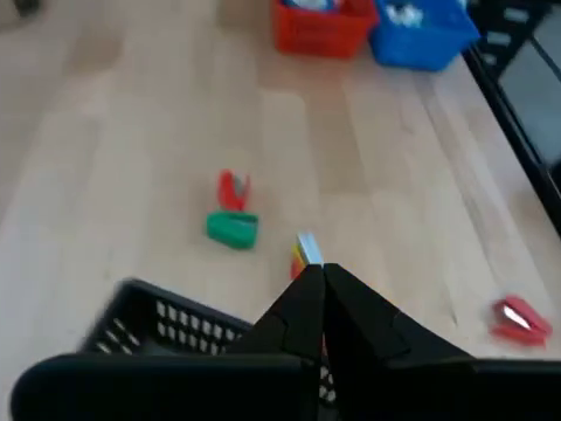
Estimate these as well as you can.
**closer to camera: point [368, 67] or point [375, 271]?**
Point [375, 271]

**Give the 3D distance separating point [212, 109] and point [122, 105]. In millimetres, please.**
About 81 mm

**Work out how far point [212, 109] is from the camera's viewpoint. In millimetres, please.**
About 363 mm

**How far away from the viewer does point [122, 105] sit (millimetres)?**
About 344 mm

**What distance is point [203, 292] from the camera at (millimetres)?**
About 260 mm

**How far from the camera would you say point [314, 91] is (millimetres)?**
About 406 mm

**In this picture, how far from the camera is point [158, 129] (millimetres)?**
About 337 mm

